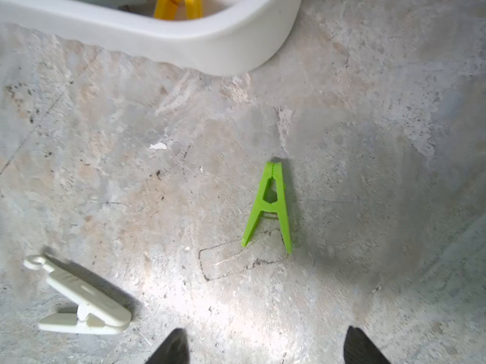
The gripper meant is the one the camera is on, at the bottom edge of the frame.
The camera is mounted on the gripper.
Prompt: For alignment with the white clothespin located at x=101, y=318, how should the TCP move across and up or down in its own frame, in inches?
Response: 3.8 inches to the left / 1.7 inches down.

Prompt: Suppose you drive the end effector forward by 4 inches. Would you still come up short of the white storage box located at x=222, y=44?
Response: No.

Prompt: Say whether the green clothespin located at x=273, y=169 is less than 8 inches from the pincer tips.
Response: Yes.

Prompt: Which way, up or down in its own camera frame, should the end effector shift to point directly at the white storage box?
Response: Up.

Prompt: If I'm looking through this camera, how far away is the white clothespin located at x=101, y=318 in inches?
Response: Approx. 6.1 inches.

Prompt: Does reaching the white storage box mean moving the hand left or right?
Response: Left.

